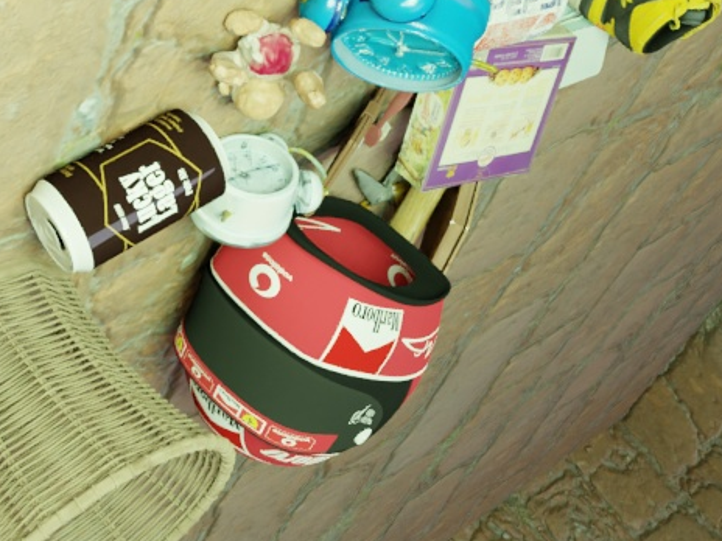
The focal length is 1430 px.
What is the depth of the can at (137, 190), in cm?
99.0
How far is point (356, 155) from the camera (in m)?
1.191
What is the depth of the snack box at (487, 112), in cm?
126.9
